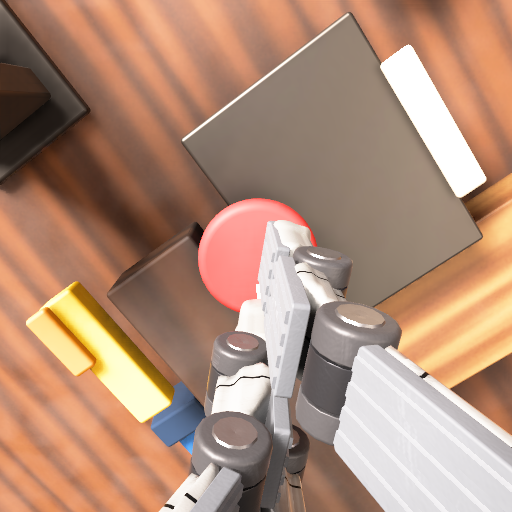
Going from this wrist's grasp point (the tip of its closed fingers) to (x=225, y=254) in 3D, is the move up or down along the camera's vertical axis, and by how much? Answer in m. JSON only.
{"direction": "up", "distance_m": 0.029}

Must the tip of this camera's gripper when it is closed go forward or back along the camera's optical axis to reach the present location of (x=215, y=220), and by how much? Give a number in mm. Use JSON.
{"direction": "forward", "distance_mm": 52}

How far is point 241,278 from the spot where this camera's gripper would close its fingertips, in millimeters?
62

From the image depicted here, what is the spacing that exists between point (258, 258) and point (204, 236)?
0.080 ft

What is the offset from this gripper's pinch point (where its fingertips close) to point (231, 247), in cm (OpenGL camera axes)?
(-1.3, 3.2, -5.4)

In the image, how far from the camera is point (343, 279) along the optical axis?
11.2 centimetres

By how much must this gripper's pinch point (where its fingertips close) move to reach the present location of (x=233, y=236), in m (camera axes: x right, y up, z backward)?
(-0.012, 0.037, -0.053)

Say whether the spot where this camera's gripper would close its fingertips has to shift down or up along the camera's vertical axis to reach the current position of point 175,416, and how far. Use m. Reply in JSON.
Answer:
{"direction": "down", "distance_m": 0.063}

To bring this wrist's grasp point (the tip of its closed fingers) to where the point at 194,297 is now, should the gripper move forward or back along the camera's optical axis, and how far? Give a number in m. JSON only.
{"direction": "forward", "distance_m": 0.076}

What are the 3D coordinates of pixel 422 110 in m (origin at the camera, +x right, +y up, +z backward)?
(0.071, 0.062, -0.202)

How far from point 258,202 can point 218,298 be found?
1.79 inches

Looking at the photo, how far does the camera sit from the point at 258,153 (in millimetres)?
210

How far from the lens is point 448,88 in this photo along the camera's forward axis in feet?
0.822

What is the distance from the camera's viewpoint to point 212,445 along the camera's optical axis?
0.277ft

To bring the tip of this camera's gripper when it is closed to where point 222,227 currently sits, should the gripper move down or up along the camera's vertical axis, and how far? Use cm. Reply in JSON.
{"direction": "up", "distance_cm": 4.1}

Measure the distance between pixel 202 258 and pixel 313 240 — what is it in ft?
0.156

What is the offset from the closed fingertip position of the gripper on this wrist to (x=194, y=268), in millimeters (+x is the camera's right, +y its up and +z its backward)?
(-31, 23, -71)

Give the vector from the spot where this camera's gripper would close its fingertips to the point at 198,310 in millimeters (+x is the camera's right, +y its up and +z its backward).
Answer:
(-29, 3, -78)

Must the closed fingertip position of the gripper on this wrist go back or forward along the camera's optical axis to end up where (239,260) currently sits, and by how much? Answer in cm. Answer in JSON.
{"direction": "forward", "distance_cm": 5.6}

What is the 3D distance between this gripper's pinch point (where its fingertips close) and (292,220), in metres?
0.068
